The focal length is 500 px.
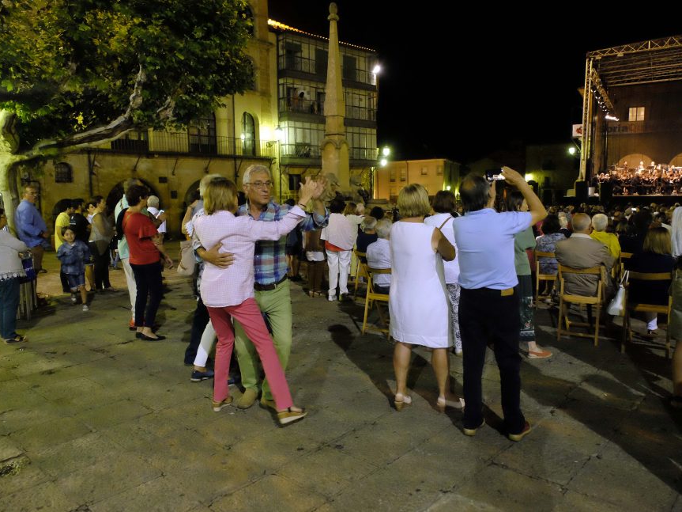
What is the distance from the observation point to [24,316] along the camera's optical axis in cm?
762

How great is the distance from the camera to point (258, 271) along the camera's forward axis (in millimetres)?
3918

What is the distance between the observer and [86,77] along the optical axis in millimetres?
8849

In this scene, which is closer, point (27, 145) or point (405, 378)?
point (405, 378)

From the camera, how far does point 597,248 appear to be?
18.7ft

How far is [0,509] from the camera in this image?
9.30 feet

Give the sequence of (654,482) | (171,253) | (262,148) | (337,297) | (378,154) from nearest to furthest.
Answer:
(654,482)
(337,297)
(171,253)
(262,148)
(378,154)

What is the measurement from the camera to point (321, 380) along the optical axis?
15.8ft

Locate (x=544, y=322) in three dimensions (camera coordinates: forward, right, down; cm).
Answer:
(677, 275, 90)

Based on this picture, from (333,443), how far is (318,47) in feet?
103

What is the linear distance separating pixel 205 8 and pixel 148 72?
1534 mm

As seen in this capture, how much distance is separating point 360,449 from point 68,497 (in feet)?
5.95

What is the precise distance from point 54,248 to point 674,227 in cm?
2035

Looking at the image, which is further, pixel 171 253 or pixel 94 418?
pixel 171 253

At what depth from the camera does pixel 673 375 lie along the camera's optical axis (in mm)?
4045

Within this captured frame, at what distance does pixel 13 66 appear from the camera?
7722mm

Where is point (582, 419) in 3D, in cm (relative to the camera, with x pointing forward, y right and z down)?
(386, 186, 125)

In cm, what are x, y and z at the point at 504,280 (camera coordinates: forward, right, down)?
(340, 111, 17)

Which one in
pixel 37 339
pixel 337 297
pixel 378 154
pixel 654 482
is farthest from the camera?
pixel 378 154

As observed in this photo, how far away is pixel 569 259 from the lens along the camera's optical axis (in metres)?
5.86

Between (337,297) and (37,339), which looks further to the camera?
(337,297)

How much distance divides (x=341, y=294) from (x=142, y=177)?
19065 mm

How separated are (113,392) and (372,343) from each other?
9.45 feet
